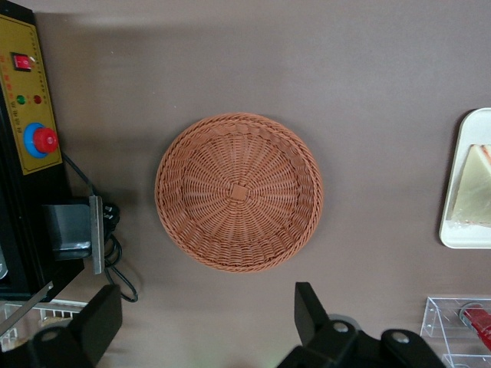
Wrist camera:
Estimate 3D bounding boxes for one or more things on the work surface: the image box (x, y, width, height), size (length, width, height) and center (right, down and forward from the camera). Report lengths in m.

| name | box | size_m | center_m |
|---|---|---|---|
| round wicker basket | [155, 113, 168, 159] | [0.283, 0.282, 0.058] | [-0.011, 0.018, 0.543] |

